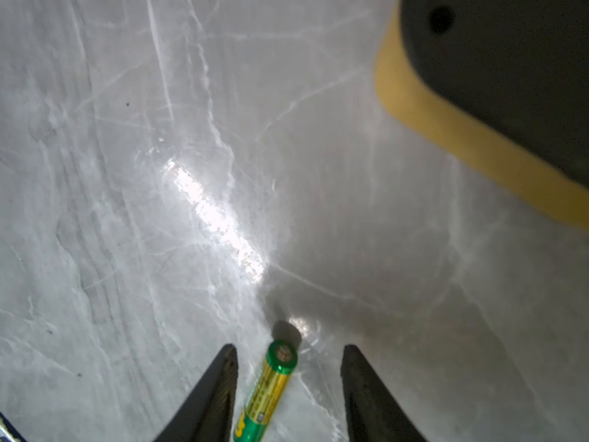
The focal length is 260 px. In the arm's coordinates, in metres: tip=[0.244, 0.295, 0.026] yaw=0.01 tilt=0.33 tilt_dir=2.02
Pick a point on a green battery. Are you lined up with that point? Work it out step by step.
Green battery: at (280, 360)
Where the gripper would land: (295, 329)
Offset right in the image: about -0.006 m
Offset up in the image: about -0.011 m
Image right, in the arm's axes = (cos(yaw), sin(yaw)) = (cos(0.01), sin(0.01)) = (1.000, 0.010)
Image up, in the arm's axes = (-sin(yaw), cos(yaw)) = (-0.010, 1.000)
Move = offset right * image right + offset up * image up = -0.006 * (1.000, 0.010) + (-0.011) * (-0.010, 1.000) = (-0.006, -0.011) m
Target = tip + move = (0.244, 0.295) + (-0.006, -0.011) = (0.238, 0.284) m
Length of the move = sqrt((-0.006)^2 + (-0.011)^2) = 0.013 m
Lined up (within 0.02 m)? 0.013 < 0.02, so yes
